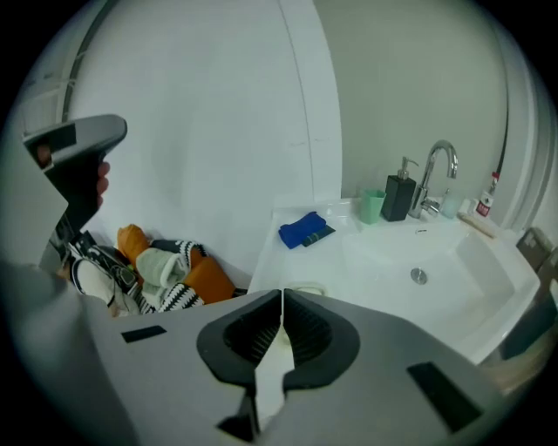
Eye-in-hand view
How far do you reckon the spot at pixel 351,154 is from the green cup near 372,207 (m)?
about 0.322 m
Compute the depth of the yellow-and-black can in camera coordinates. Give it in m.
not in view
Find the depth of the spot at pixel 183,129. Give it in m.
about 0.372 m
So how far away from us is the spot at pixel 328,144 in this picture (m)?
about 0.353 m
